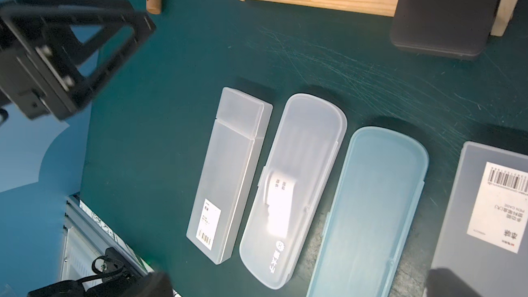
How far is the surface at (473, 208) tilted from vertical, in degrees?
87 degrees

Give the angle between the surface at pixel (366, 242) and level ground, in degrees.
2 degrees

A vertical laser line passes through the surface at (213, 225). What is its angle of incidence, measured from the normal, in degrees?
2 degrees

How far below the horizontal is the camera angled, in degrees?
53 degrees

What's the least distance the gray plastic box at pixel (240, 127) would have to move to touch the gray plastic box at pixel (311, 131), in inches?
0.7 inches

